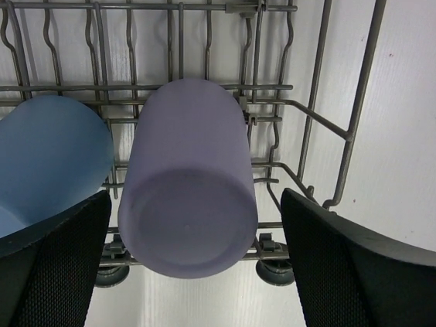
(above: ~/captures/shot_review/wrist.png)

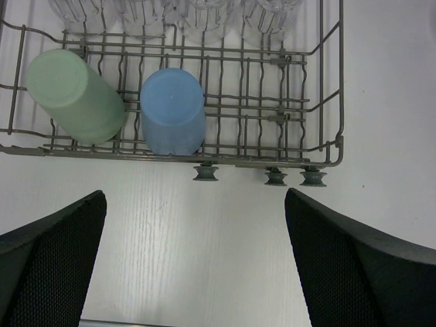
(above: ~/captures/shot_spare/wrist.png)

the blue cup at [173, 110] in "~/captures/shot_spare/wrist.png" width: 2.4 inches
